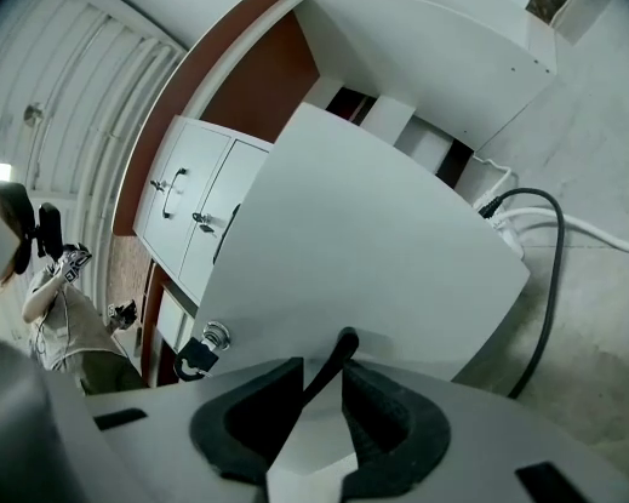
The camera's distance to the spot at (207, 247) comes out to 12.1 inches.
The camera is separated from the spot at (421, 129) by 25.3 inches.
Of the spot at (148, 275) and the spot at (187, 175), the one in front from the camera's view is the spot at (187, 175).
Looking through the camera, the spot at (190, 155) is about 12.6 inches away.
